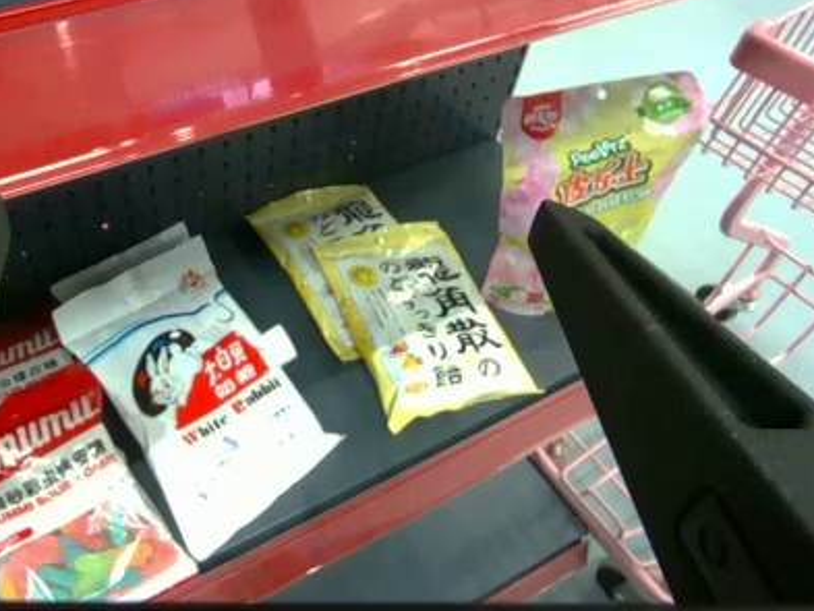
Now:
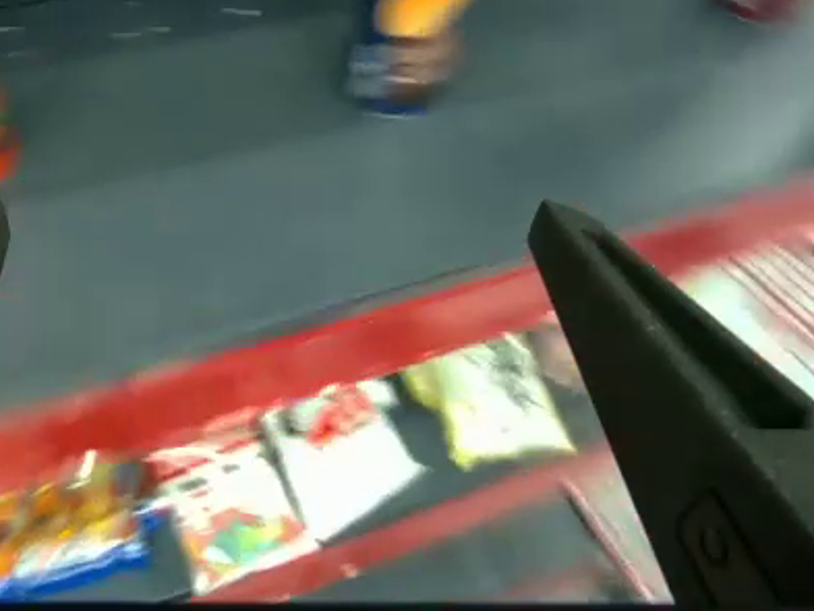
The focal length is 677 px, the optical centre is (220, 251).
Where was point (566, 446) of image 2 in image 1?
[532, 389]
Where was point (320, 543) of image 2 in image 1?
[201, 562]
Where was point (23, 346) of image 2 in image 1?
out of view
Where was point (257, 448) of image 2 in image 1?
[102, 432]
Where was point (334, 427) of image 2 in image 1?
[215, 394]
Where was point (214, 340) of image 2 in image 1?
out of view
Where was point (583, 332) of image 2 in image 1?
on the gripper
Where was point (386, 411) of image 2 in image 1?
[292, 370]
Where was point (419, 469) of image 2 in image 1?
[340, 442]
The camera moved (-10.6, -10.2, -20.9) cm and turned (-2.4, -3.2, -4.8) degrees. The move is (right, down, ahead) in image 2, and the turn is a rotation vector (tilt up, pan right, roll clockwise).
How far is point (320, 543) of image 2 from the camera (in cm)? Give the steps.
Match in image 1: (201, 562)
Lens distortion: small
Without the rotation = (201, 562) rotated by (2.4, 3.2, 4.8) degrees = (214, 527)
Shift in x = 214 - 320 = -106 px
Pixels from centre = 214 - 220 = -6 px
Depth = (focal length * move right - pixels from centre * move ahead) / shift = (677 * (-10.6) - (-6) * (-20.9)) / (-106) = (-7176.2 - 125.4) / (-106) = -7301.6 / (-106) = 68.9 cm
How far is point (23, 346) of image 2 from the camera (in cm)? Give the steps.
Match in image 1: out of view, so can't triangulate
Depth by eye ~ 35.0 cm
